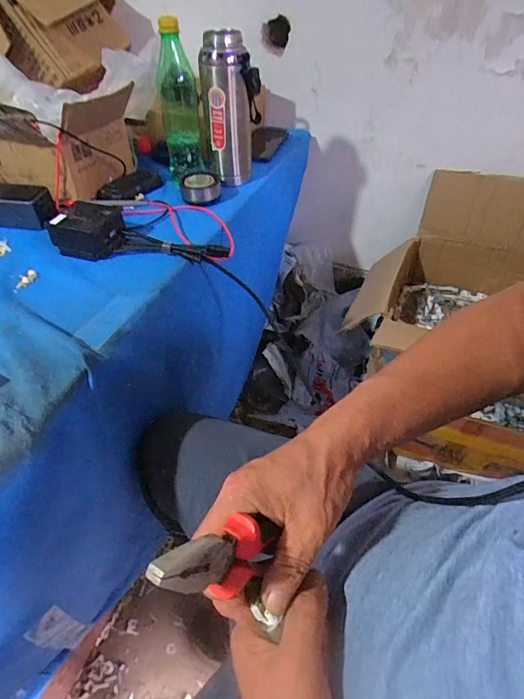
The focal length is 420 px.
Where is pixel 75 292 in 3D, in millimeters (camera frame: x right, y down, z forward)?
(-239, -73, 534)

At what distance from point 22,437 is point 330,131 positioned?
35.61 inches

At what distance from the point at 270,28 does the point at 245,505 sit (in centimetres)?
97.5

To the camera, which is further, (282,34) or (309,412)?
(309,412)

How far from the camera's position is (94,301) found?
1.706 feet

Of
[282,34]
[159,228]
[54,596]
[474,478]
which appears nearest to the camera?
[54,596]

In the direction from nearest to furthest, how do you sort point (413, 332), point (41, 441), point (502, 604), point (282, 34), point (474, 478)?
point (502, 604) → point (41, 441) → point (413, 332) → point (282, 34) → point (474, 478)

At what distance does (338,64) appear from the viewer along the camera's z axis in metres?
0.842

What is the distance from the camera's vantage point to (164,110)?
27.86 inches

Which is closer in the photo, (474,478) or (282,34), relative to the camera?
(282,34)

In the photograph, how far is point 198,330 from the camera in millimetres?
654

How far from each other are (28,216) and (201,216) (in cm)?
26.0

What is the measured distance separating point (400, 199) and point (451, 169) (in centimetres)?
11.8

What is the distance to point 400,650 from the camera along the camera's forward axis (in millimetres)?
227

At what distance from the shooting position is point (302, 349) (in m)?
1.140

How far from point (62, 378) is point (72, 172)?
0.402 m

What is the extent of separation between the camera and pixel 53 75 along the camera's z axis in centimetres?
81.2

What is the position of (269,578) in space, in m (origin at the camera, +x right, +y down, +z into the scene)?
(0.005, 0.137, 0.250)

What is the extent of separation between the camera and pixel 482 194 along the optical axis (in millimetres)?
853

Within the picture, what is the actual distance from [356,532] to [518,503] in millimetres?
123

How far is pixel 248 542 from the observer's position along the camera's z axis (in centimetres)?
23.2

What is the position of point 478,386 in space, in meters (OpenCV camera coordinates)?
(0.170, 0.029, 0.328)

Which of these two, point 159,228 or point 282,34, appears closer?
point 159,228
